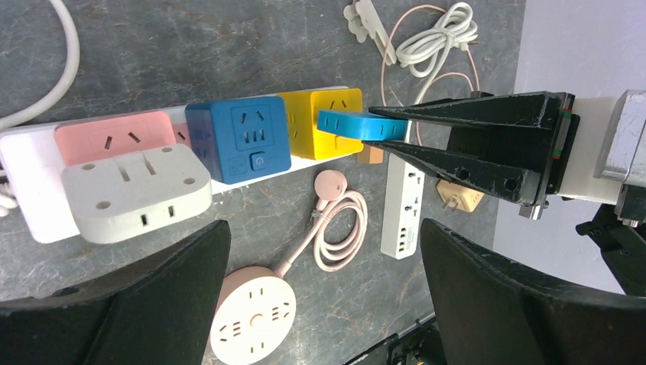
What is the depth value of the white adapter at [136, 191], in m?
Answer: 0.170 metres
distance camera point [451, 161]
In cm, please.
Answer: 23.0 centimetres
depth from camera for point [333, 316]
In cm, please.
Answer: 46.8 centimetres
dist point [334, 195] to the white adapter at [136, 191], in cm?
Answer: 24.2 centimetres
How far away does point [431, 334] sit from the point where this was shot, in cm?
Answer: 61.3 centimetres
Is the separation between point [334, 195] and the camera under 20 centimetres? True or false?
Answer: false
